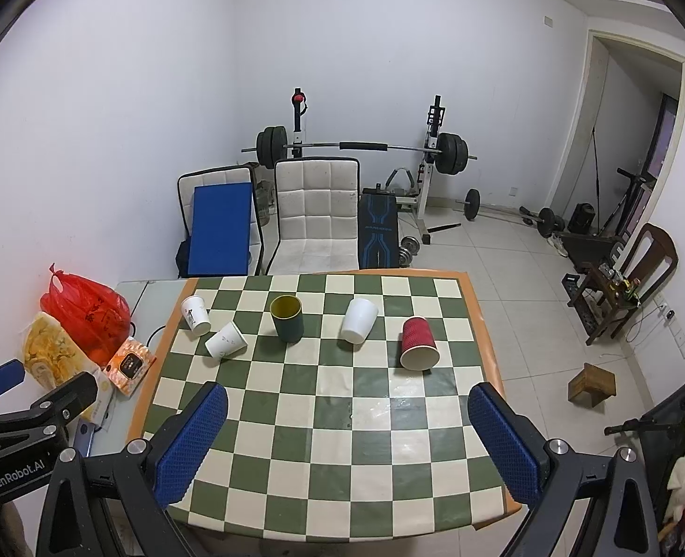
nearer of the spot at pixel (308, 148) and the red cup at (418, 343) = red cup at (418, 343)
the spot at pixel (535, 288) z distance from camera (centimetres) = 188.6
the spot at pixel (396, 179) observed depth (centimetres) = 241.0
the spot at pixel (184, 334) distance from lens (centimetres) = 69.7
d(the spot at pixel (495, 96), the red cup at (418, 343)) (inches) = 93.2
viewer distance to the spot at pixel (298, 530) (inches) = 14.8
